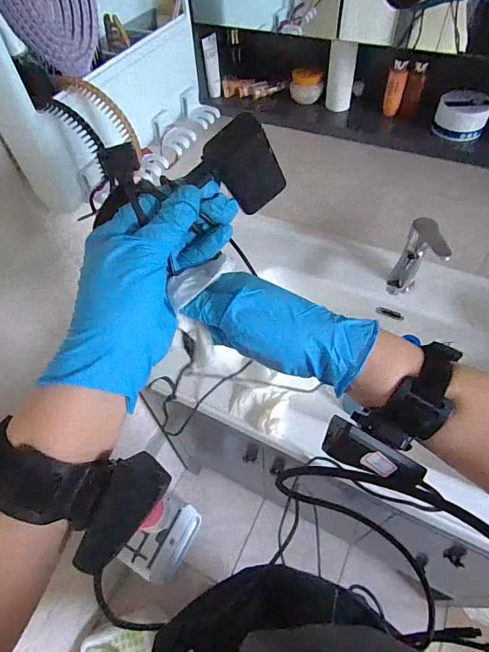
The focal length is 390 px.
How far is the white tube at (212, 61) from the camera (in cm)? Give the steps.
Edge pixels: (208, 35), (215, 99)
Actual size ≈ 10.9 cm
Apparent size = √((215 − 208)² + (99 − 35)²) = 64 px
Distance = focal length × actual size / apparent size = 390 × 10.9 / 64 = 66.4 cm
